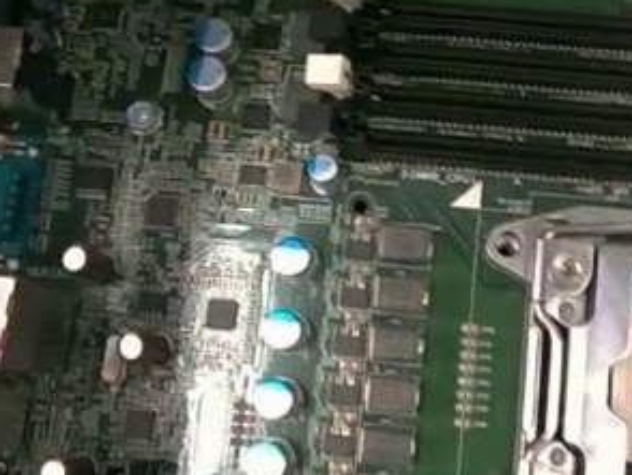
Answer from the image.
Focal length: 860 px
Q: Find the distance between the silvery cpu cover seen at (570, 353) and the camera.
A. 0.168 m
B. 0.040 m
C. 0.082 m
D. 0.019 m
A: A.
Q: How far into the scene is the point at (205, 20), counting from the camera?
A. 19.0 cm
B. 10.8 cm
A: A.
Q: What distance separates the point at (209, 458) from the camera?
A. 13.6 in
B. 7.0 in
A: B.
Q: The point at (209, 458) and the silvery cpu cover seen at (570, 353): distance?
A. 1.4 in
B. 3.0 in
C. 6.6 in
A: B.
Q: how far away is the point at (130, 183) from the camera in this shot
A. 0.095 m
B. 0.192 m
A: B.
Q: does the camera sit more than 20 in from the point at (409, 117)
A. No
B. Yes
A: A.
